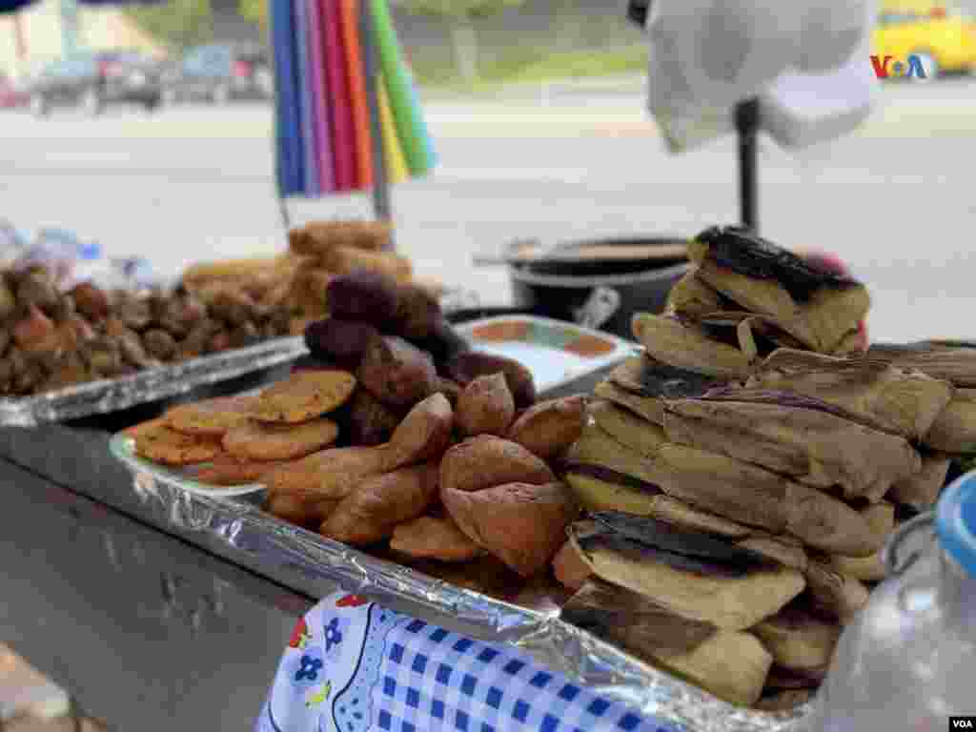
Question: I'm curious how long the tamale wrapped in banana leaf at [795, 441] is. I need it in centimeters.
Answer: 15.9

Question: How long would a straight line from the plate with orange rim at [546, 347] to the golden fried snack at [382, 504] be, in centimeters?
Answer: 46.5

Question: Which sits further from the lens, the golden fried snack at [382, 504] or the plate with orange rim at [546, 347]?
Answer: plate with orange rim

